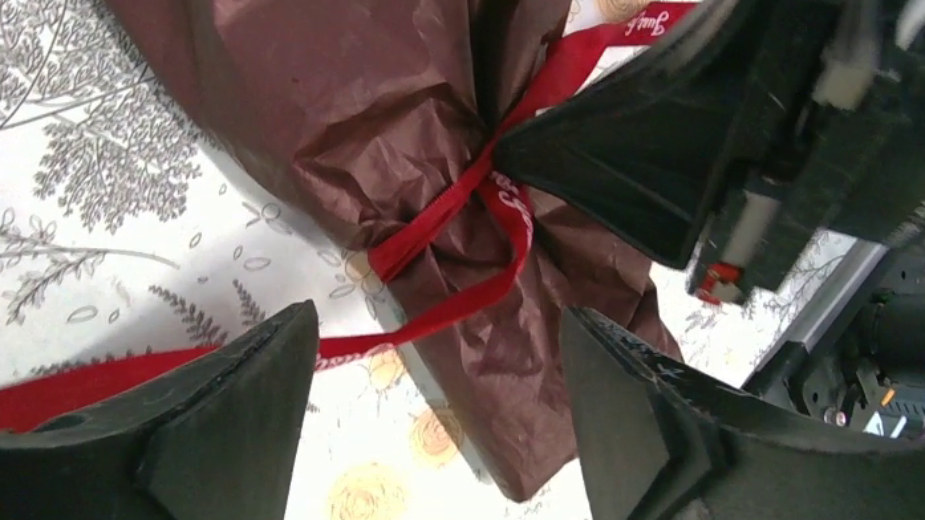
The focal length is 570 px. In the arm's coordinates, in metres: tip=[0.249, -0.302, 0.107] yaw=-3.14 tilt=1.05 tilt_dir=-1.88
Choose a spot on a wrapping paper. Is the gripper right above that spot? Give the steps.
Wrapping paper: at (90, 243)
Going straight down, the gripper lands at: (333, 315)
Gap right in the picture ≈ -0.086 m
Gap up in the picture ≈ 0.024 m
Picture right, in the arm's axes = (cos(yaw), sin(yaw)) = (cos(-3.14), sin(-3.14)) = (-1.000, -0.002)
Picture up, in the arm's axes = (-sin(yaw), cos(yaw)) = (0.002, -1.000)
Move = gap right × picture right + gap up × picture up = -0.086 × (-1.000, -0.002) + 0.024 × (0.002, -1.000) = (0.086, -0.024) m
Target = tip + move = (0.249, -0.302) + (0.086, -0.024) = (0.335, -0.326) m
Distance to move = √(0.086² + (-0.024)²) = 0.089 m
Lined up (within 0.02 m)? 0.089 ≥ 0.02, so no
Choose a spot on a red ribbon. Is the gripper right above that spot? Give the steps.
Red ribbon: at (16, 407)
Going straight down, the gripper lands at: (333, 315)
Gap right in the picture ≈ -0.104 m
Gap up in the picture ≈ -0.030 m
Picture right, in the arm's axes = (cos(yaw), sin(yaw)) = (cos(-3.14), sin(-3.14)) = (-1.000, -0.002)
Picture up, in the arm's axes = (-sin(yaw), cos(yaw)) = (0.002, -1.000)
Move = gap right × picture right + gap up × picture up = -0.104 × (-1.000, -0.002) + (-0.030) × (0.002, -1.000) = (0.104, 0.030) m
Target = tip + move = (0.249, -0.302) + (0.104, 0.030) = (0.353, -0.272) m
Distance to move = √(0.104² + 0.030²) = 0.108 m
Lined up (within 0.02 m)? 0.108 ≥ 0.02, so no
